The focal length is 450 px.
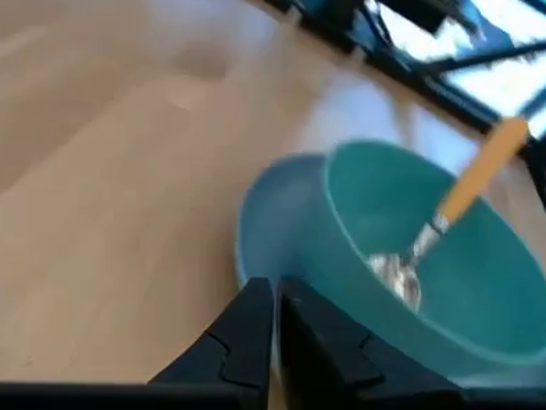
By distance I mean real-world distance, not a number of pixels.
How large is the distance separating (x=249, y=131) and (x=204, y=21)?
0.626 ft

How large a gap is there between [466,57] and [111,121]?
541 millimetres

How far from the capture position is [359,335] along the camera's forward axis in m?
0.075

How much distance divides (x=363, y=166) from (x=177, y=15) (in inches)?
11.79

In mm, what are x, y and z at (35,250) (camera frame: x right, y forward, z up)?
(-121, 217, -23)

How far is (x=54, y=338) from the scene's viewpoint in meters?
0.194

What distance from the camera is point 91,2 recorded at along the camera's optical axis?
41.5cm

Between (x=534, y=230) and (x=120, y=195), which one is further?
(x=534, y=230)

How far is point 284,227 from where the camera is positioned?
0.313 meters

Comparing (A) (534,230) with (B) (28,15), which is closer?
(B) (28,15)

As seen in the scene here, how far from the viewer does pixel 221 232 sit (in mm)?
293

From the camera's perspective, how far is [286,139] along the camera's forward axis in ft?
1.360

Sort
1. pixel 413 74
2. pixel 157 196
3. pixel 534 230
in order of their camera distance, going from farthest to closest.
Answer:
pixel 413 74 > pixel 534 230 > pixel 157 196

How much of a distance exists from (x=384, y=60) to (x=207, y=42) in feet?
0.988

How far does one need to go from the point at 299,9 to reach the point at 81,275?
21.49 inches

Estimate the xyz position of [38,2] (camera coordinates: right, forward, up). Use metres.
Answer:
(-0.203, 0.374, 0.175)

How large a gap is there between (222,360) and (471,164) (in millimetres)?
284

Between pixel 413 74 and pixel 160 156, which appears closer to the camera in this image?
pixel 160 156

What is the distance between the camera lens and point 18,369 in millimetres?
178

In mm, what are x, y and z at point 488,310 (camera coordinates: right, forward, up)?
(134, 293, -67)

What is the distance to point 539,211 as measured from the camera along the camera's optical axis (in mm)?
612

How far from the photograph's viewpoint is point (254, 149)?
378 millimetres

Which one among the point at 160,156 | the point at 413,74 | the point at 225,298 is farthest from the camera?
the point at 413,74
